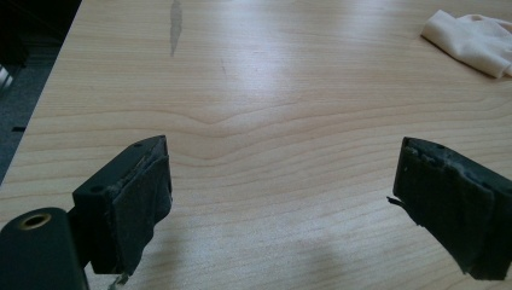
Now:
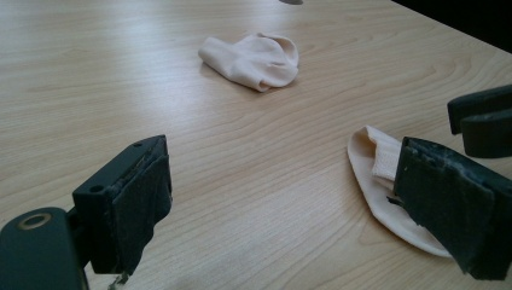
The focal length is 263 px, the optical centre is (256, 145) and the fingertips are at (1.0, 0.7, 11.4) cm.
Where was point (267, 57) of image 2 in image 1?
[502, 42]
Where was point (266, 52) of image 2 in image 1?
[495, 37]
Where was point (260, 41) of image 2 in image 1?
[490, 24]
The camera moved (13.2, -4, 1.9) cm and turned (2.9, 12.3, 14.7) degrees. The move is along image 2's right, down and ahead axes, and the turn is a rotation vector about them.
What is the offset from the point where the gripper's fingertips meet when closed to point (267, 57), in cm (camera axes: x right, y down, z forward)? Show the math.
Match in image 1: (502, 42)
Lens distortion: small
Without the rotation = (502, 42) rotated by (-2.9, -12.3, -14.7) degrees = (384, 27)
Shift in x = 384 − 267 = 117 px
Pixels from centre = 384 − 256 = 128 px
Depth = (focal length × move right − pixels from centre × move ahead) ÷ shift = (263 × 13.2 − 128 × 1.9) ÷ 117 = (3471.6 − 243.2) ÷ 117 = 3228.4 ÷ 117 = 27.6 cm
Right of the camera = (x − centre x) × depth ÷ focal length = (267 − 256) × 27.6 ÷ 263 = 1.2 cm
Down from the camera = (y − centre y) × depth ÷ focal length = (57 − 145) × 27.6 ÷ 263 = -9.2 cm
Offset = (right, down, depth) − fingertips = (1.2, -9.2, 27.6) − (1.0, 0.7, 11.4) = (0.2, -9.9, 16.2) cm
Between the fingers? no
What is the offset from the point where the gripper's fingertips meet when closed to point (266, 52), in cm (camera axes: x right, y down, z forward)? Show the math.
Match in image 1: (495, 37)
Lens distortion: small
Without the rotation = (495, 37) rotated by (-2.9, -12.3, -14.7) degrees = (378, 24)
Shift in x = 378 − 266 = 112 px
Pixels from centre = 378 − 256 = 122 px
Depth = (focal length × move right − pixels from centre × move ahead) ÷ shift = (263 × 13.2 − 122 × 1.9) ÷ 112 = (3471.6 − 231.8) ÷ 112 = 3239.8 ÷ 112 = 28.9 cm
Right of the camera = (x − centre x) × depth ÷ focal length = (266 − 256) × 28.9 ÷ 263 = 1.1 cm
Down from the camera = (y − centre y) × depth ÷ focal length = (52 − 145) × 28.9 ÷ 263 = -10.2 cm
Offset = (right, down, depth) − fingertips = (1.1, -10.2, 28.9) − (1.0, 0.7, 11.4) = (0.1, -10.9, 17.5) cm
Between the fingers? no
